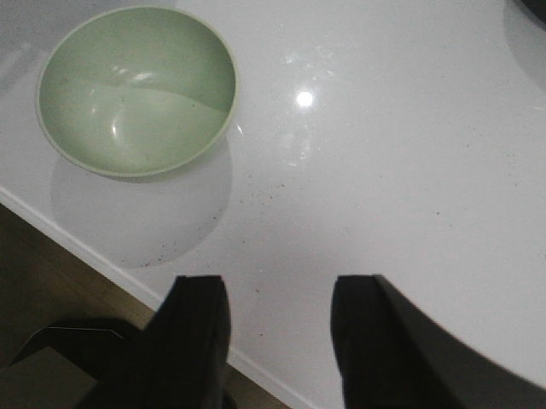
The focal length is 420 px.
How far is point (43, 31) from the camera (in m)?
0.37
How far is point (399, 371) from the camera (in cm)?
7.8
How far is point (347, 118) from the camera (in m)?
0.35
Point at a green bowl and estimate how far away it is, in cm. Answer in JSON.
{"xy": [136, 89], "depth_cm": 33.5}
